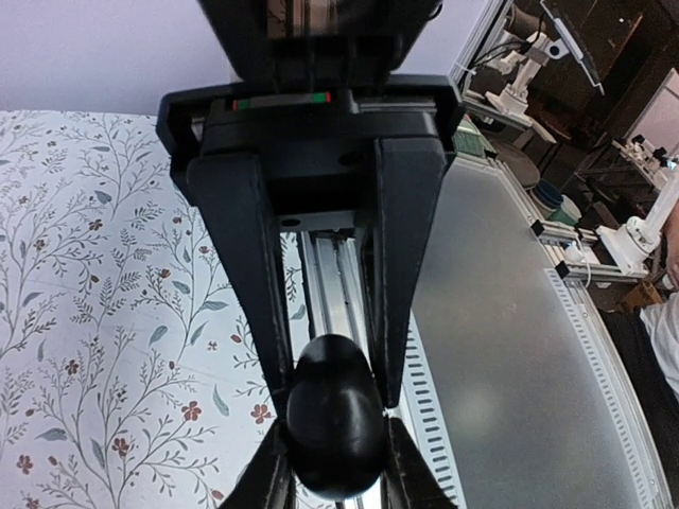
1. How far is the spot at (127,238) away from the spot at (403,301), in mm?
381 millimetres
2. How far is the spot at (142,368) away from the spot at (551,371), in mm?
520 millimetres
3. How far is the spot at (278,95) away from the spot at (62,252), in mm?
375 millimetres
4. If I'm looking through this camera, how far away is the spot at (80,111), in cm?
48.8 centimetres
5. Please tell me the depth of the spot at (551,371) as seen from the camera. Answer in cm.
44.4 centimetres
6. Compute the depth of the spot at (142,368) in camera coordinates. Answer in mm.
291 millimetres
